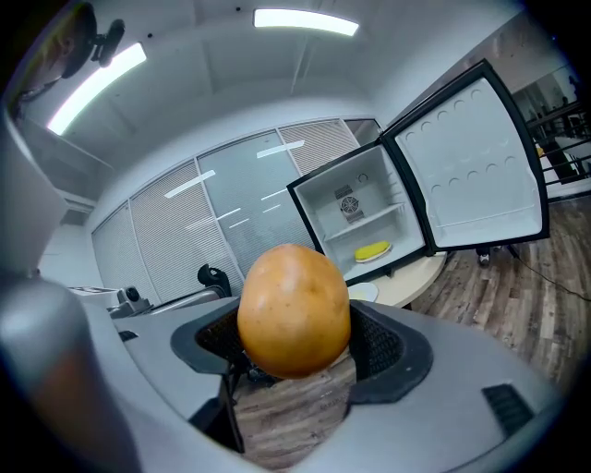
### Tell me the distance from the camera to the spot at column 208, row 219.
The camera is 135.4 centimetres from the spot at column 208, row 219.

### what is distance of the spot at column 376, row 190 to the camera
Approximately 60.8 centimetres.

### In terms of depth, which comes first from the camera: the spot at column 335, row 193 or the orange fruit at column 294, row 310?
The orange fruit at column 294, row 310, I think.

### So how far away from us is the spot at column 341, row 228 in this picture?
About 68.2 centimetres from the camera.

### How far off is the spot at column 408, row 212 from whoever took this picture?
The spot at column 408, row 212 sits about 43.8 centimetres away.

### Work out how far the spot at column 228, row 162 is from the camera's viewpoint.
It's 144.3 centimetres away.

